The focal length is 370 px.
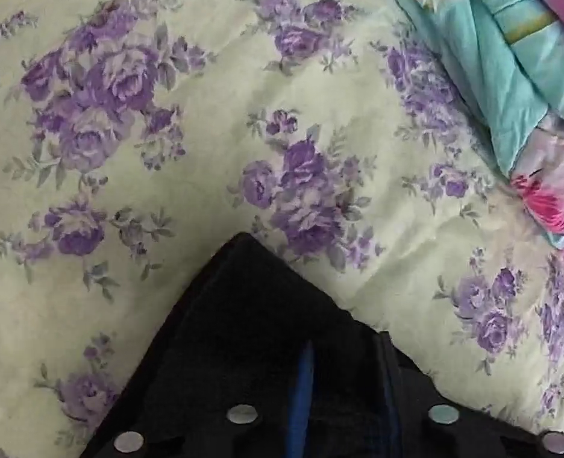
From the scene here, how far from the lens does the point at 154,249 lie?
0.116 metres

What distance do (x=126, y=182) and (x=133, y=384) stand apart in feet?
0.212

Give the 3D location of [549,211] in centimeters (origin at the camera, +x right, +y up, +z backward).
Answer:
(13.5, 1.1, -15.3)

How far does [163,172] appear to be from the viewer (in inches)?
4.71

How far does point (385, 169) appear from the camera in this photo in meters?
0.145

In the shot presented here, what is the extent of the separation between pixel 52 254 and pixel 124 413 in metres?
0.055

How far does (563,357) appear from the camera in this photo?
0.589ft

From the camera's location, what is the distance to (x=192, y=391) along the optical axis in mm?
110

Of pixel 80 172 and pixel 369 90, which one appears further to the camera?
pixel 369 90

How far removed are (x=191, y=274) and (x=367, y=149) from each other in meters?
0.083

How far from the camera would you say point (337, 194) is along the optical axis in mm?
137

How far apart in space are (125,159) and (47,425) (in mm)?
93

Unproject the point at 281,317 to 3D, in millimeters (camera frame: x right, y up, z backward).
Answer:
(-1, -29, -122)

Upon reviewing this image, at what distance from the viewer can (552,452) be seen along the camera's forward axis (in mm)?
51

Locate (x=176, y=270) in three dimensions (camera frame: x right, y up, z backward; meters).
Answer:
(-0.035, -0.013, -0.117)

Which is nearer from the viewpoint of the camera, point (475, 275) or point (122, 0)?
point (122, 0)

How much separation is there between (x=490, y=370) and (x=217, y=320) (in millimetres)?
124

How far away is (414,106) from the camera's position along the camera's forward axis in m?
0.158

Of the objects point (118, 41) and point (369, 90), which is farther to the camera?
point (369, 90)

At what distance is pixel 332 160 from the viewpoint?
139 millimetres

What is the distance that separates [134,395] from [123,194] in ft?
0.210
